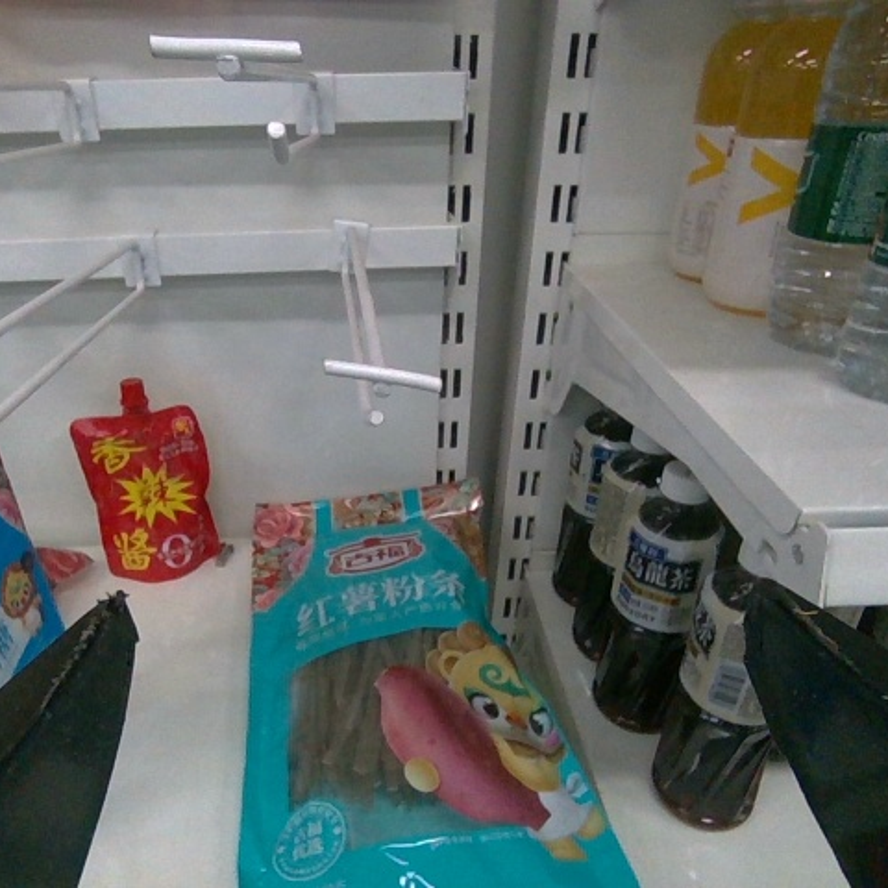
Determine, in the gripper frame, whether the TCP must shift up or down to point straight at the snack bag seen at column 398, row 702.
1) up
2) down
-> 2)
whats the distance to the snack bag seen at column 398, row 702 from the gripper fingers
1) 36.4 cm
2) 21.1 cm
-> 1)
